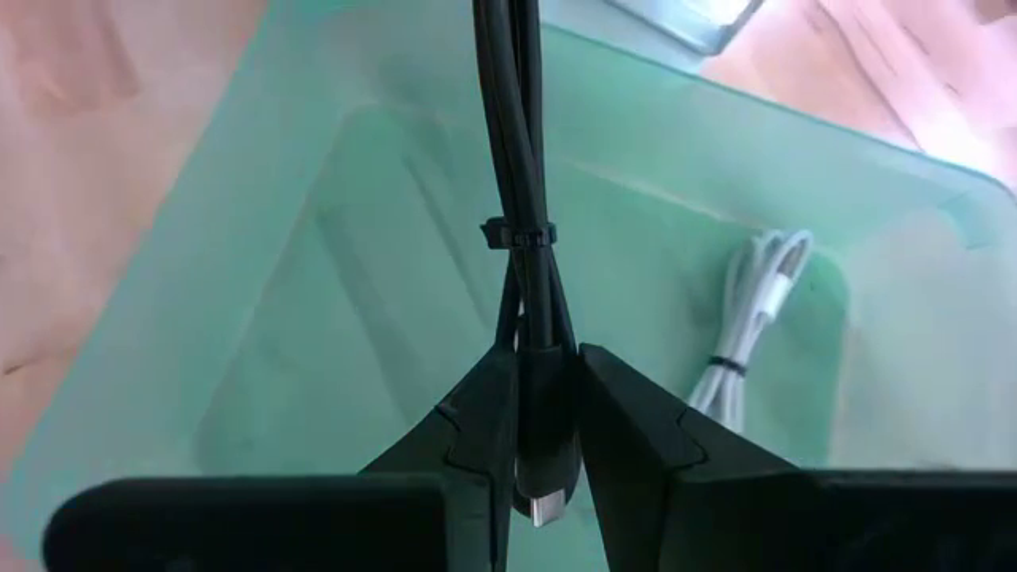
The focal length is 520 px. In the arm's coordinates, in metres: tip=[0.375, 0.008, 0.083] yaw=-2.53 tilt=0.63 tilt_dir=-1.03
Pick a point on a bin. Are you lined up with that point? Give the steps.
Bin: at (288, 286)
Spot straight below the gripper: (554, 371)
Gap right in the picture ≈ -0.092 m
Gap up in the picture ≈ 0.041 m
Picture right, in the arm's axes = (cos(yaw), sin(yaw)) = (cos(-2.53), sin(-2.53)) = (-0.819, -0.574)
Picture up, in the arm's axes = (-sin(yaw), cos(yaw)) = (0.574, -0.819)
Move = gap right × picture right + gap up × picture up = -0.092 × (-0.819, -0.574) + 0.041 × (0.574, -0.819) = (0.099, 0.019) m
Goal = tip + move = (0.375, 0.008) + (0.099, 0.019) = (0.474, 0.027) m
Distance to move = √(0.099² + 0.019²) = 0.101 m
Lined up (within 0.02 m)? 0.101 ≥ 0.02, so no
